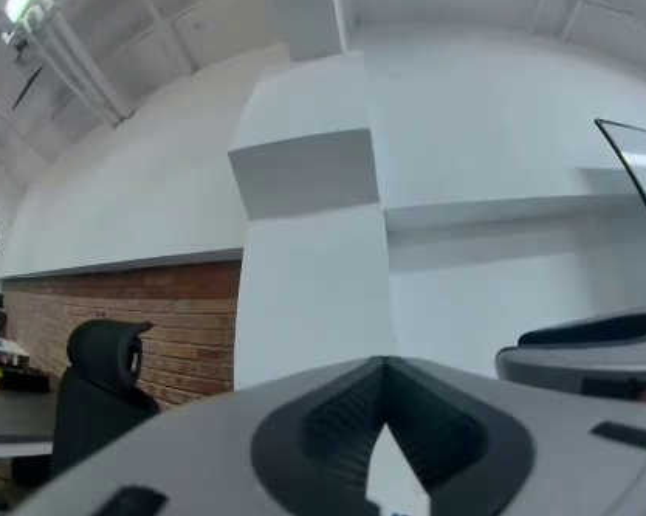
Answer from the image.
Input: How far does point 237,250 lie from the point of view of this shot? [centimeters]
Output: 78.2 centimeters.
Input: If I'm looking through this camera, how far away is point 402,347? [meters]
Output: 0.631 meters.
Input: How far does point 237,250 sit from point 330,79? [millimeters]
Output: 636 millimeters.
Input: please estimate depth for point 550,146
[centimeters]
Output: 53.9 centimeters.
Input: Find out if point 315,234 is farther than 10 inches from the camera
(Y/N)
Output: Y.
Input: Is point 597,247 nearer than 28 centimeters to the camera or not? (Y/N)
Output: N.
